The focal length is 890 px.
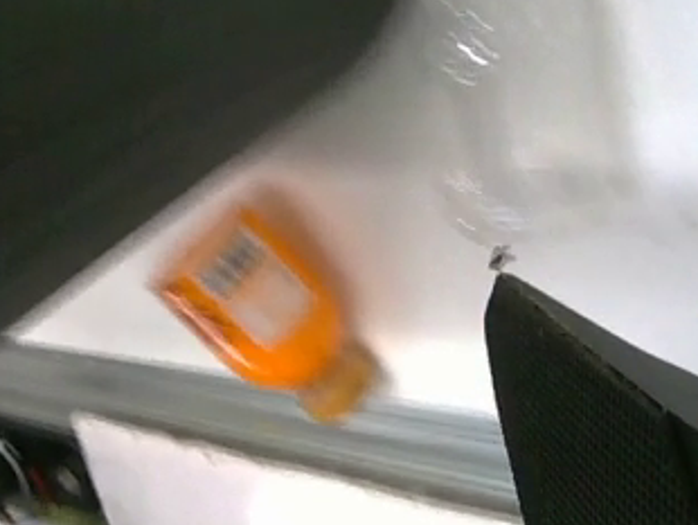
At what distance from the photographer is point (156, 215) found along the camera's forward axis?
25.1 centimetres

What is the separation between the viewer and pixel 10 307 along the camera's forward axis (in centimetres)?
19.7

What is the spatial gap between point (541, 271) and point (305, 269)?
11.6 cm

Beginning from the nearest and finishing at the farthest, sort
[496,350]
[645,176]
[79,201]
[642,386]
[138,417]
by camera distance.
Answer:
[642,386]
[496,350]
[79,201]
[645,176]
[138,417]

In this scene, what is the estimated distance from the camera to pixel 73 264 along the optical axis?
21.7 cm

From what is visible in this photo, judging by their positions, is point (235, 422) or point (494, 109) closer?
point (494, 109)

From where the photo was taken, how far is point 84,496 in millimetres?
684

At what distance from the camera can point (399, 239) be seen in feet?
1.405

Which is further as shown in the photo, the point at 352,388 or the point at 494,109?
the point at 352,388

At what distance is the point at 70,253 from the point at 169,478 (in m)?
0.436

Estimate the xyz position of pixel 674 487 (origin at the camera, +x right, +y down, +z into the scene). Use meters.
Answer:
(0.030, 0.021, 0.086)

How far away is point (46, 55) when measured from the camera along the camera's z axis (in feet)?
0.593

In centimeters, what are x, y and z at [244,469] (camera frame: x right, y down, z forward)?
(-6.8, 13.0, 56.8)

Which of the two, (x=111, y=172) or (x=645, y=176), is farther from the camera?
(x=645, y=176)

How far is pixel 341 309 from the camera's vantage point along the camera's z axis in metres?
0.466

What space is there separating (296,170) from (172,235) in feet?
0.352

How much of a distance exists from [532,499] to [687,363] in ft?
0.919

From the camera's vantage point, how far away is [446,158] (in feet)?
1.294

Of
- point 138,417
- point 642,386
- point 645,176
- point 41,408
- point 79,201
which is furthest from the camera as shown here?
point 41,408

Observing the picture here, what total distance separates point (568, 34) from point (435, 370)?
186mm

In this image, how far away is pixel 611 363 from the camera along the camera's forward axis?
0.348ft

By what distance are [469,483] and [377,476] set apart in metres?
0.058

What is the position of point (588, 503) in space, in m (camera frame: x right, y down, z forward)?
(0.027, 0.028, 0.108)
